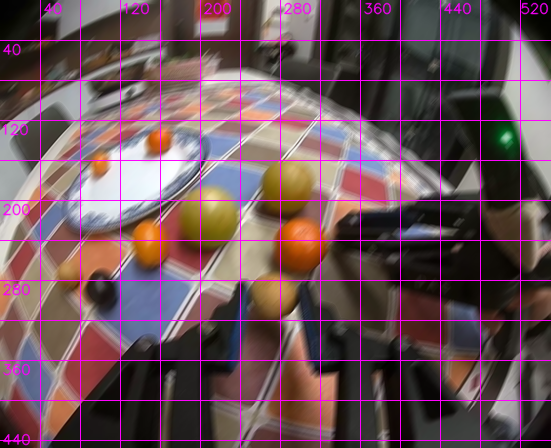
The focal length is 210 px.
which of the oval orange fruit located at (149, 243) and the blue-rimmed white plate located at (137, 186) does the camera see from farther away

the blue-rimmed white plate

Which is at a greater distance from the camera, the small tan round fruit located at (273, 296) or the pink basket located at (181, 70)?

the pink basket

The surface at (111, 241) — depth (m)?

0.164 m

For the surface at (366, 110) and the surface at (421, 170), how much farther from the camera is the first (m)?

0.971 m

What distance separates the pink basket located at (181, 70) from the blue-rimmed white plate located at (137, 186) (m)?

0.592 m

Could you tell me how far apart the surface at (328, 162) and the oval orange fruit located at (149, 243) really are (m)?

0.243 m

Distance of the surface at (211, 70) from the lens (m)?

0.733 m

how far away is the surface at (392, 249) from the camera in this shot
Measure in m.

0.117 m

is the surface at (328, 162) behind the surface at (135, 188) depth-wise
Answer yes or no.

yes

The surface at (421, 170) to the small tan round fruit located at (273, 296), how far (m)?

0.384 m

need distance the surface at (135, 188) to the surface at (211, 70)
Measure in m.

0.883 m

